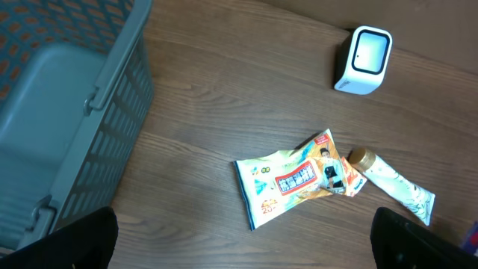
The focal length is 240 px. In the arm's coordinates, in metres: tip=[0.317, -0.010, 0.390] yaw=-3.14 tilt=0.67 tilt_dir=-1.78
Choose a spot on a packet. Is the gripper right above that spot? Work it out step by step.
Packet: pixel (286, 178)
Spot straight below the gripper: (205, 190)
Error right in the picture ≈ 0.155 m
Error up in the picture ≈ 0.027 m
Picture right, in the arm's axes = (cos(yaw), sin(yaw)) = (cos(-3.14), sin(-3.14)) = (-1.000, -0.002)
Picture up, in the arm's axes = (-sin(yaw), cos(yaw)) = (0.002, -1.000)
Move = error right · picture right + error up · picture up = 0.155 · (-1.000, -0.002) + 0.027 · (0.002, -1.000) = (-0.155, -0.027) m
Goal = tip + move = (0.317, -0.010) + (-0.155, -0.027) = (0.162, -0.037) m
Length of the move = √((-0.155)² + (-0.027)²) = 0.157 m
Lined up (within 0.02 m)? 0.157 ≥ 0.02, so no
